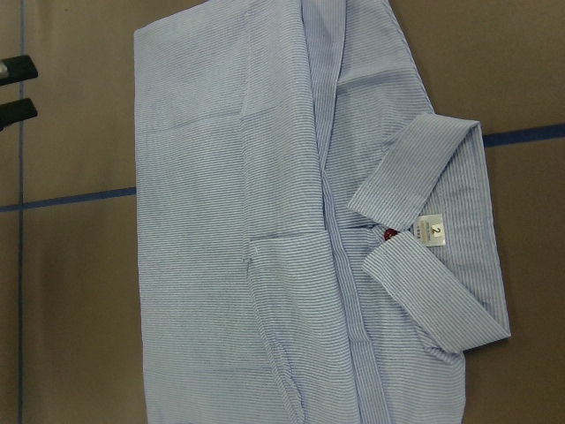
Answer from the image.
Input: Does the point at (133, 240) sit beyond the 1000 mm mark from the camera?
Output: Nope.
Input: Say which is more distant from the camera: the point at (430, 159) or the point at (94, 60).
Output: The point at (94, 60).
Input: Estimate the distance from the camera to the point at (263, 325). Answer in millimeters.
Output: 401 mm.
Input: depth from camera for the point at (427, 392)
Answer in millimeters.
Output: 321 mm.
Input: does the point at (54, 373) sit further than 800 mm away from the lens
Output: Nope.
Input: Tell me how far into the scene the point at (34, 390) sits, measured from the camera. Answer in millimeters.
Output: 595 mm.
Input: The point at (263, 325) is how far from the point at (430, 159)? Answer in millimeters.
Output: 219 mm.
